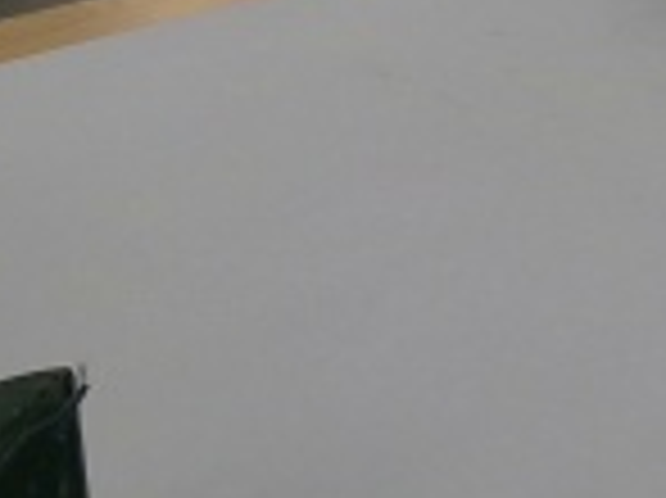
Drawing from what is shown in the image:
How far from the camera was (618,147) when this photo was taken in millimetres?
350

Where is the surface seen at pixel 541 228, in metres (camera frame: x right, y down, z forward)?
(0.066, -0.006, 0.310)

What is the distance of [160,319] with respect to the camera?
0.281m

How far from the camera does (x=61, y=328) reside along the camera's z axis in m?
0.279

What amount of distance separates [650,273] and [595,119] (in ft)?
0.312

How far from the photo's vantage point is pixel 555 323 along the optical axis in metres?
0.273

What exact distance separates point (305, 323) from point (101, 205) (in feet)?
0.305

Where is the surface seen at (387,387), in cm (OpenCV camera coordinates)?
(1.5, 3.6, 25.4)

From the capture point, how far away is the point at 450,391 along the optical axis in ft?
0.827

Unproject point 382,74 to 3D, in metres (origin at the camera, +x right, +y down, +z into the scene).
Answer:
(0.021, -0.069, 0.402)

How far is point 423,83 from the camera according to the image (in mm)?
394

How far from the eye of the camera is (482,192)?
12.98 inches

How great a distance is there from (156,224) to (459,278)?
0.325 feet

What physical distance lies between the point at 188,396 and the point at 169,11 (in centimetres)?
29.5

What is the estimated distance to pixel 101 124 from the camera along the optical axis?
37.5 cm

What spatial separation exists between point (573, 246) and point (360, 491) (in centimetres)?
11.7

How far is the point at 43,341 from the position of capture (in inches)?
10.82
